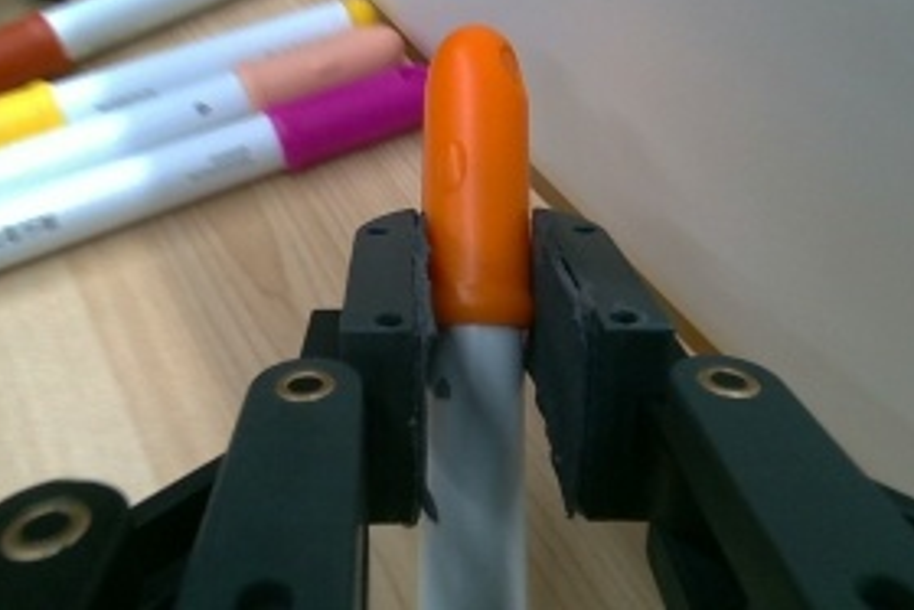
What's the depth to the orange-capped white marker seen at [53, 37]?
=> around 19.4 centimeters
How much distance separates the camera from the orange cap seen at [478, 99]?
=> around 10.6 centimeters
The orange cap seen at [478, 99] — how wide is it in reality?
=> around 1.5 centimeters
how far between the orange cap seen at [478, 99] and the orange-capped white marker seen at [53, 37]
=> around 14.3 centimeters
